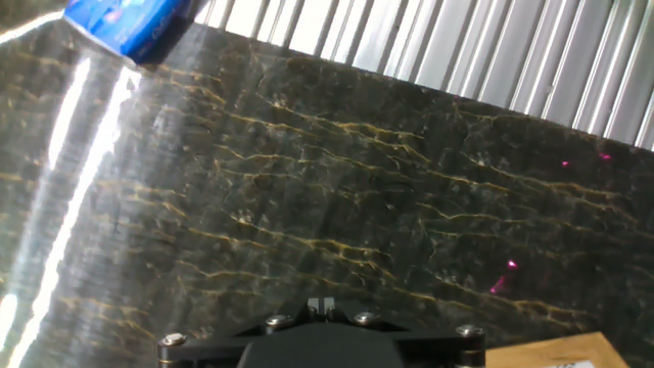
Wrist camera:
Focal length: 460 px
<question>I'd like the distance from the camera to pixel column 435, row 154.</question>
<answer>Roughly 55.4 cm.</answer>
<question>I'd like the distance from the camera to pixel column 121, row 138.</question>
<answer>Roughly 55.4 cm.</answer>
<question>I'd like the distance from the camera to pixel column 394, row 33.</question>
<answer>Roughly 56.0 cm.</answer>
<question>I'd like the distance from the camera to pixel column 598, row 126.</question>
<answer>Roughly 55.7 cm.</answer>
